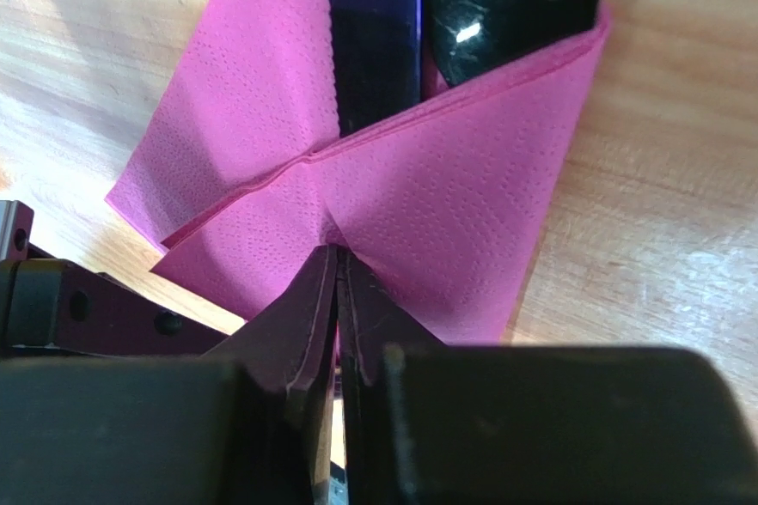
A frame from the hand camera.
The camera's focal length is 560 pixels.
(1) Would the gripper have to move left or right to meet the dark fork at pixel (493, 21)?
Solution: Right.
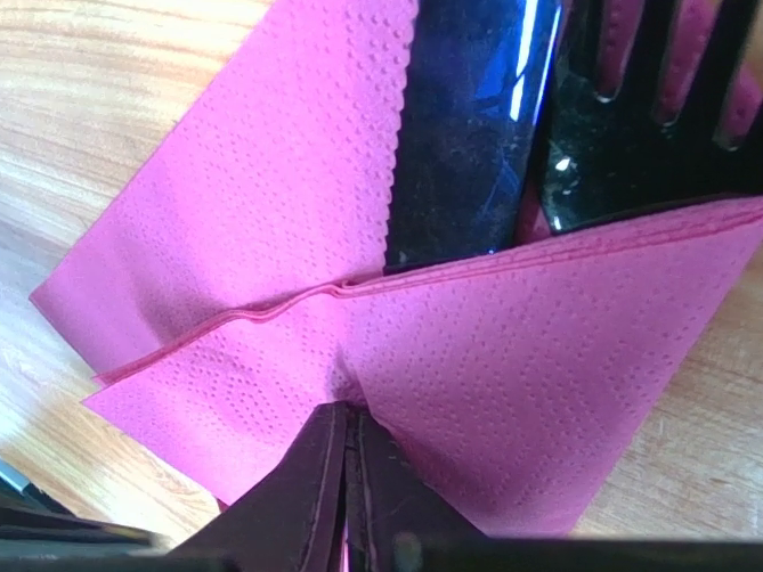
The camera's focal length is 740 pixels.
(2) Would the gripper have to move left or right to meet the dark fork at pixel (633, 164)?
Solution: Right.
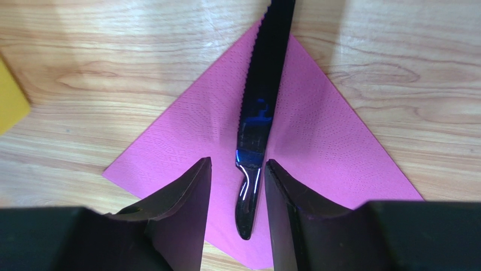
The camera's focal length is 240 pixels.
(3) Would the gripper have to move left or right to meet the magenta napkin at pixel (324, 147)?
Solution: Right.
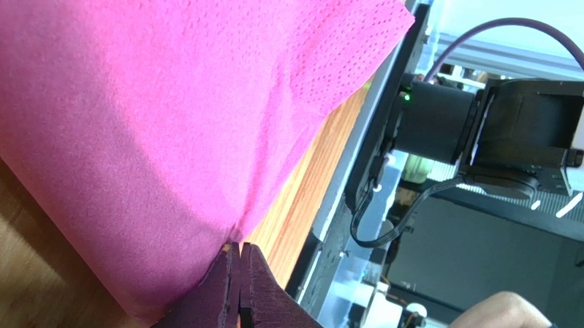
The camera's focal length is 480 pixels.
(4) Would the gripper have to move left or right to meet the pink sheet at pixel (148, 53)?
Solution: Left.
